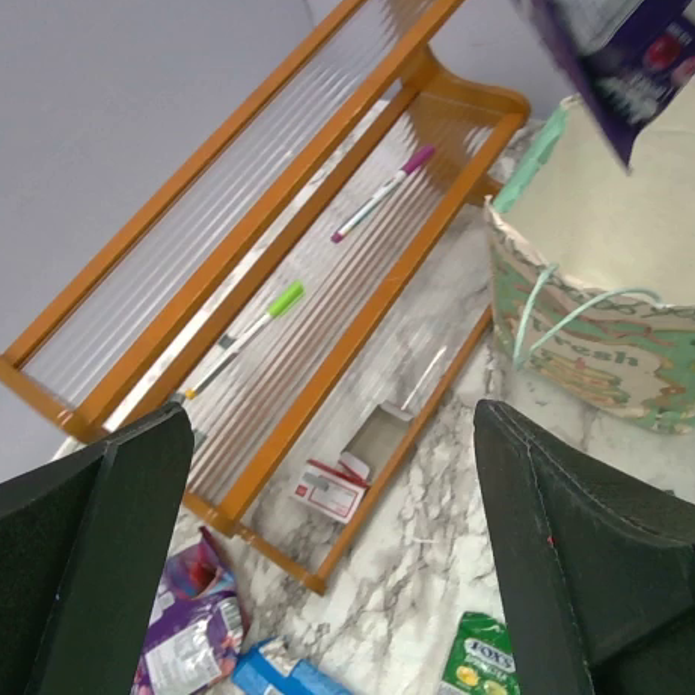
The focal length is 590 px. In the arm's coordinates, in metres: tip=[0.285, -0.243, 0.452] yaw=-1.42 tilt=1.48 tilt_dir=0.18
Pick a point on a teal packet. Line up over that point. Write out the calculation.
Teal packet: at (480, 665)
Where the gripper would land: (468, 643)
Gap right in the image: about 0.009 m
Gap up in the image: about -0.016 m
Image right, in the arm's axes = (cos(yaw), sin(yaw)) = (cos(-1.42), sin(-1.42)) = (0.150, -0.989)
Image up, in the arm's axes = (-sin(yaw), cos(yaw)) = (0.989, 0.150)
Move = gap right * image right + gap up * image up = 0.009 * (0.150, -0.989) + (-0.016) * (0.989, 0.150) = (-0.014, -0.011) m
Target = tip + move = (0.285, -0.243) + (-0.014, -0.011) = (0.271, -0.254) m
Distance to move = sqrt((-0.014)^2 + (-0.011)^2) = 0.018 m
Lined up before the move (within 0.02 m)? 0.018 < 0.02, so yes
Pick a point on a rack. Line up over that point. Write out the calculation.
Rack: at (225, 234)
Where the gripper would land: (468, 643)
Gap right in the image: about -0.119 m
Gap up in the image: about 0.222 m
Image right, in the arm's axes = (cos(yaw), sin(yaw)) = (cos(-1.42), sin(-1.42)) = (0.150, -0.989)
Image up, in the arm's axes = (-sin(yaw), cos(yaw)) = (0.989, 0.150)
Move = gap right * image right + gap up * image up = -0.119 * (0.150, -0.989) + 0.222 * (0.989, 0.150) = (0.202, 0.151) m
Target = tip + move = (0.285, -0.243) + (0.202, 0.151) = (0.487, -0.092) m
Distance to move = sqrt(0.202^2 + 0.151^2) = 0.252 m
Lined up before the move (within 0.02 m)? 0.252 >= 0.02, so no
